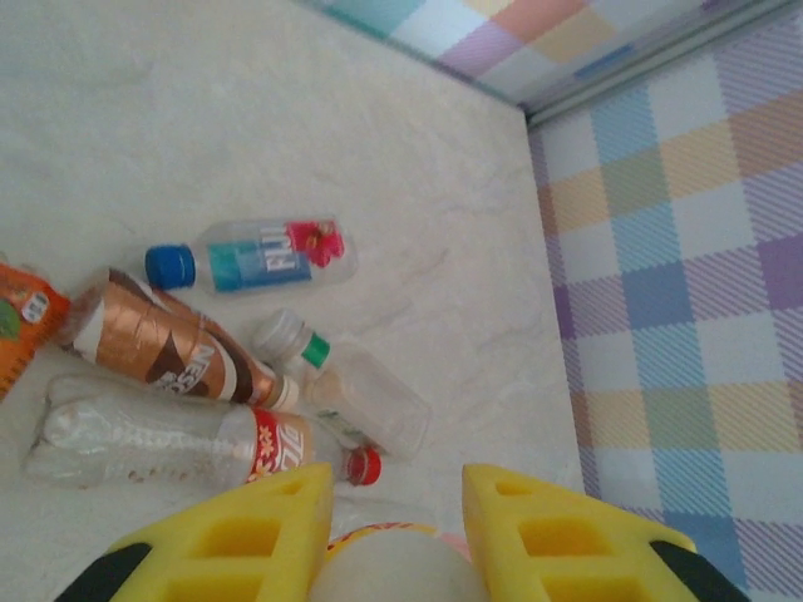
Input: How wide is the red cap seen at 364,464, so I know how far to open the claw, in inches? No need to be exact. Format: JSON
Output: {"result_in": 1}
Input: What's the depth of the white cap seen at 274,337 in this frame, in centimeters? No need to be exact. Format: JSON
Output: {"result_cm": 37}
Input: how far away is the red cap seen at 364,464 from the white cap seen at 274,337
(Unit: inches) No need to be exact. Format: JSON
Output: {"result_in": 5}
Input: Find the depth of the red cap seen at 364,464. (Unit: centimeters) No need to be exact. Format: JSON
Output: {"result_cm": 40}
